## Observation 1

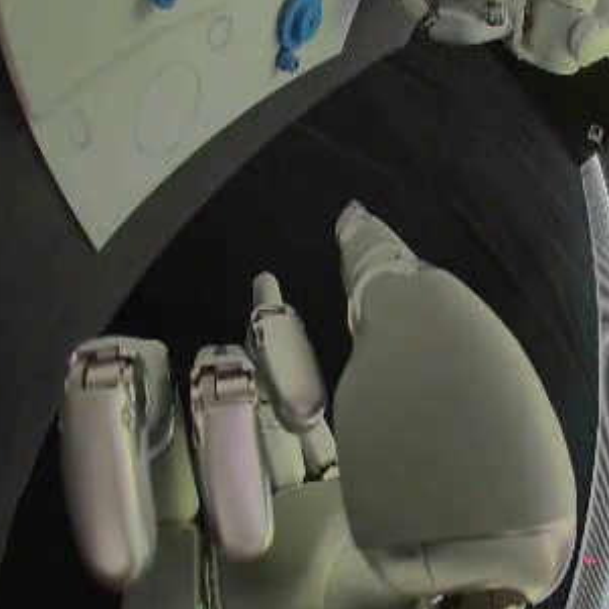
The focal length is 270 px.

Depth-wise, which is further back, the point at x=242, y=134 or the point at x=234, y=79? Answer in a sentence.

That would be the point at x=242, y=134.

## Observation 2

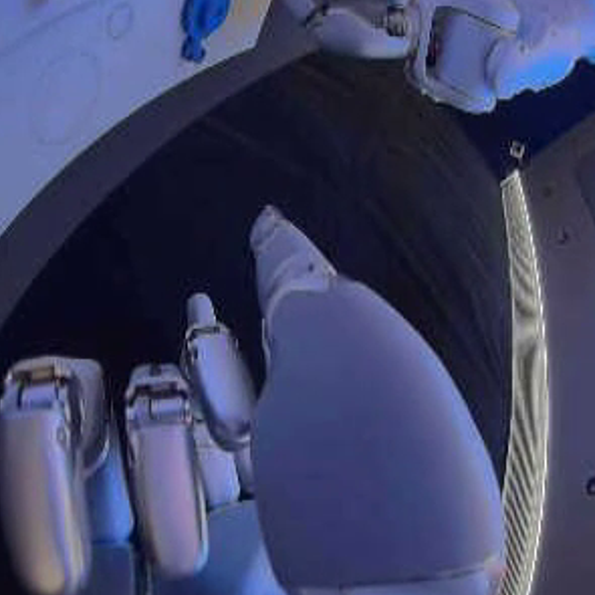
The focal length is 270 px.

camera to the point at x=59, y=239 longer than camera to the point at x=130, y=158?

Nope

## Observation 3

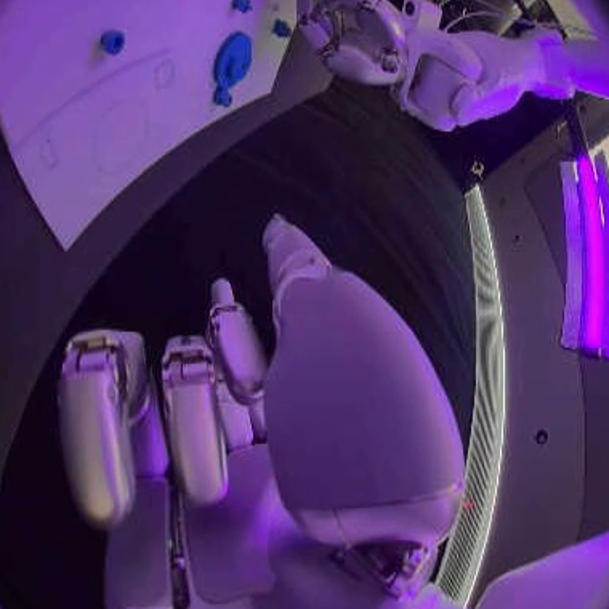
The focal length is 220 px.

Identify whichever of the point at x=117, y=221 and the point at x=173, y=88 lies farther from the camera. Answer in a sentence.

That's the point at x=117, y=221.

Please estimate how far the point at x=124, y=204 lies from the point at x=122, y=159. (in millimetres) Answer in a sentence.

I'd say 62 millimeters.

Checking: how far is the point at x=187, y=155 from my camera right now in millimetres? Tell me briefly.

Around 264 millimeters.

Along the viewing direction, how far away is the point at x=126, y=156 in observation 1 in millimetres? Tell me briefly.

Looks like 173 millimeters.

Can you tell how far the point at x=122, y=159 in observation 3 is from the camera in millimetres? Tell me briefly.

Somewhere near 150 millimeters.

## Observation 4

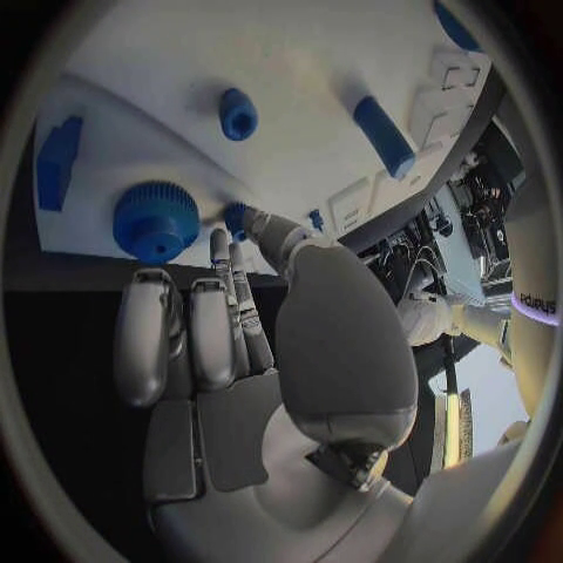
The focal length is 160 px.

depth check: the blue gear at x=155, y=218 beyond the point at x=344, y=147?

Nope

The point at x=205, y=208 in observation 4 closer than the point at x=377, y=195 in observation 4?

Yep

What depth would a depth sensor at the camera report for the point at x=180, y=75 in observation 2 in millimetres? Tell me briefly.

262 millimeters or so.

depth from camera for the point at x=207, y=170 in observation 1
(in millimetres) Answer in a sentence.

The depth is 295 millimeters.

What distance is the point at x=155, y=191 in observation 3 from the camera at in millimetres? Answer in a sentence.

The point at x=155, y=191 in observation 3 sits about 245 millimeters away.

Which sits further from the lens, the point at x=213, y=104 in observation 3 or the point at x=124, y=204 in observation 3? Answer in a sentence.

The point at x=213, y=104 in observation 3 is further.

